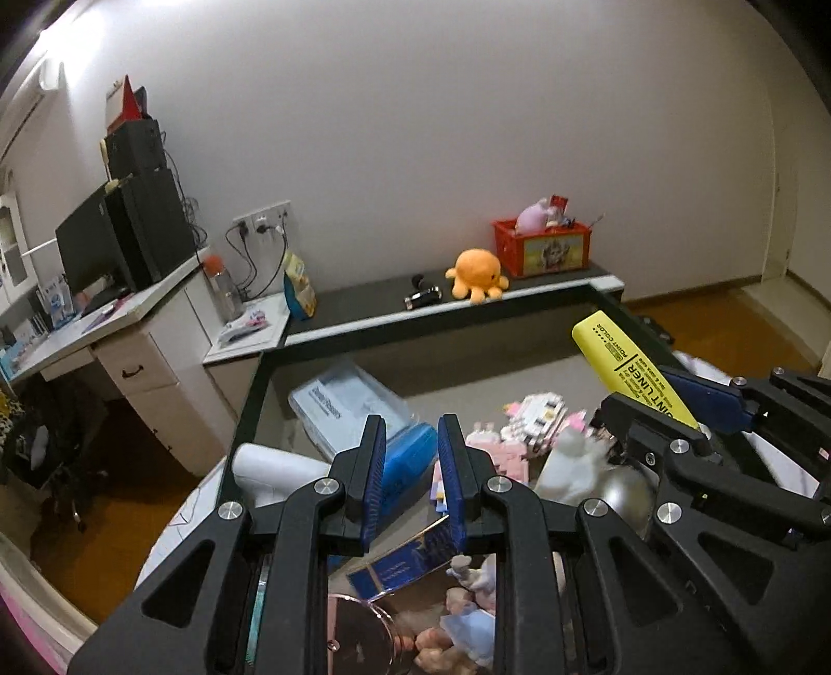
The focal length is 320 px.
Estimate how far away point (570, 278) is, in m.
0.993
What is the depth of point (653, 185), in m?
1.056
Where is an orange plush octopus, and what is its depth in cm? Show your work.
Position in the image: (477, 268)
Endpoints: (453, 285), (500, 268)
Size in the image = √((500 − 453)² + (285 − 268)²) = 50 px
Real size ≈ 15.5 cm
Distance = focal length × real size ÷ size in the image = 320 × 15.5 ÷ 50 = 99.2 cm
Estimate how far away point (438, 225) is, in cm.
112.3
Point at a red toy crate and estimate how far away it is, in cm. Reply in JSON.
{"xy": [555, 249], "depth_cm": 99.5}
